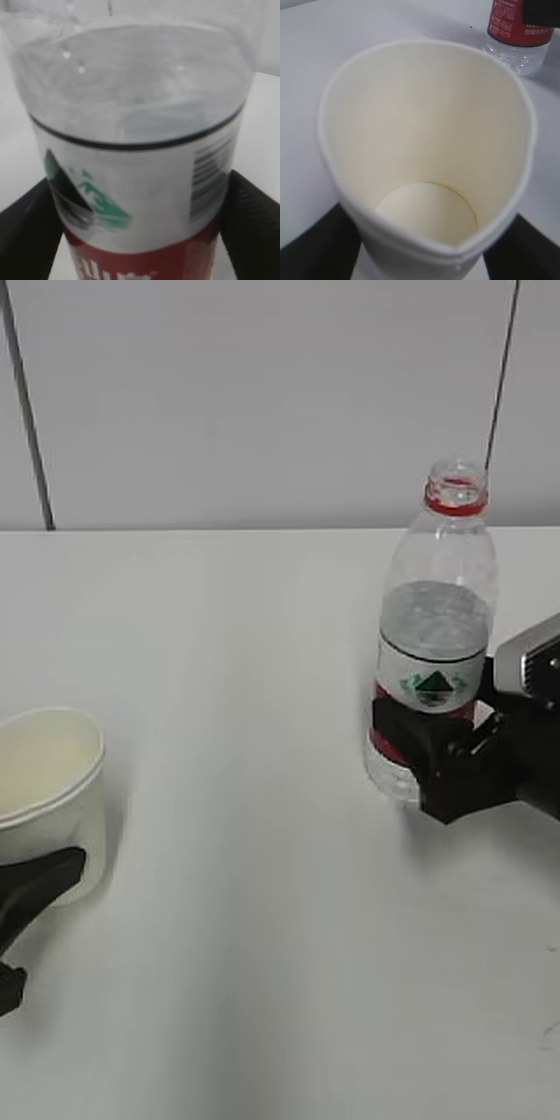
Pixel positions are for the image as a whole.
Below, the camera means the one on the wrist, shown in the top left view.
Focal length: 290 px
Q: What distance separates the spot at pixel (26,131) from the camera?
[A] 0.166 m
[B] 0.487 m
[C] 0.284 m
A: C
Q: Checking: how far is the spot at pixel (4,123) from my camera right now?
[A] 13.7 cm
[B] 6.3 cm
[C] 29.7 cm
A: C
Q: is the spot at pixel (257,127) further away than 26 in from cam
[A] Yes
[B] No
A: B
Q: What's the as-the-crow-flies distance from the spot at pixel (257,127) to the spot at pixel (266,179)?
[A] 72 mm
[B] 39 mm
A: A
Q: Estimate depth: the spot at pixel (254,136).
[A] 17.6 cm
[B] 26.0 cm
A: B
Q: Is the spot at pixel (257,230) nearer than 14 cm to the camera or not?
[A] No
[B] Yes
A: B
